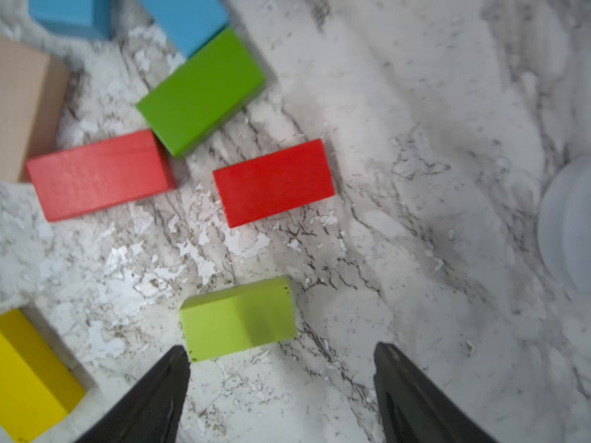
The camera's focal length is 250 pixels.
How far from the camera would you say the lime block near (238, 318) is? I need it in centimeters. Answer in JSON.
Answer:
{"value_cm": 13.3}
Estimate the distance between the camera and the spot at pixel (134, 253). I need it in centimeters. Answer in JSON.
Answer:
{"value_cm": 13.4}
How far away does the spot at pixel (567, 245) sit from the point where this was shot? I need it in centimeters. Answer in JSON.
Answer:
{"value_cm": 18.0}
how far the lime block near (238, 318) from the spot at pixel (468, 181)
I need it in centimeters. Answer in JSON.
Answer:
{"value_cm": 16.3}
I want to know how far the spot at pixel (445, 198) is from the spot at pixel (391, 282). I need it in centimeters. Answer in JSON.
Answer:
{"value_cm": 6.0}
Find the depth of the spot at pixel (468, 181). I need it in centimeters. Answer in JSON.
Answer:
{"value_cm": 16.9}
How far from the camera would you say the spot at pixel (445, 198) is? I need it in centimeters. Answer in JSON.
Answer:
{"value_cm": 16.7}
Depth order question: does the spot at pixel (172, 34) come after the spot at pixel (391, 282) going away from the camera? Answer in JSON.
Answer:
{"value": false}
